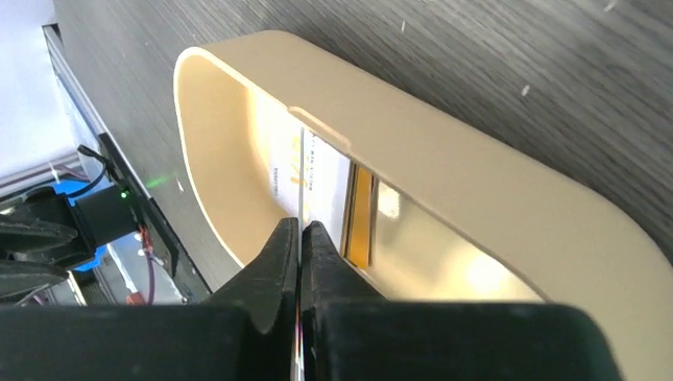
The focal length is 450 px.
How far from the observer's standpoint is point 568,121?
11.3cm

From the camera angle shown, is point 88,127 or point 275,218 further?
point 88,127

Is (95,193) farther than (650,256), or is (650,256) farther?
(95,193)

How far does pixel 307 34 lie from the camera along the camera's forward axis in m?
0.176

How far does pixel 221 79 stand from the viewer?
0.629 feet

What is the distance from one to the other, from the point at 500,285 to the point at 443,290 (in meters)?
0.026

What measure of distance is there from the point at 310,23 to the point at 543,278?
0.408ft

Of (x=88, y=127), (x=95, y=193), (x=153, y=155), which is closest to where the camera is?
(x=153, y=155)

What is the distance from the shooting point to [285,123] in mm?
202

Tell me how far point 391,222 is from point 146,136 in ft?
1.038

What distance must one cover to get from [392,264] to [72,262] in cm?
40.8

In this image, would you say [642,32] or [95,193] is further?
[95,193]

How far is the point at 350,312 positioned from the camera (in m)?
0.034

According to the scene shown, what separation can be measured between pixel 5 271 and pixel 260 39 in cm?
17.7

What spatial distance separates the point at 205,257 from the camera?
0.421m

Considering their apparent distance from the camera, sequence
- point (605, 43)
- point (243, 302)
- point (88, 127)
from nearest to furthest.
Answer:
point (243, 302) → point (605, 43) → point (88, 127)

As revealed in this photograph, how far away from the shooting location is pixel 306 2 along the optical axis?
16.8cm

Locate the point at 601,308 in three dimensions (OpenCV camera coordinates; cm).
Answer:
(5.2, 2.3, 9.3)

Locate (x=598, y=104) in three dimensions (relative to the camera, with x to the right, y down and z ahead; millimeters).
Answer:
(60, -20, 106)

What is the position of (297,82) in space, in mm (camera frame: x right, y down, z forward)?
(-12, -33, 139)

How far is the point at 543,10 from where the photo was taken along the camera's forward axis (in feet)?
0.350

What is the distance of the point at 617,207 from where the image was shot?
0.113m

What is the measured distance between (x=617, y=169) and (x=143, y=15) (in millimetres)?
301
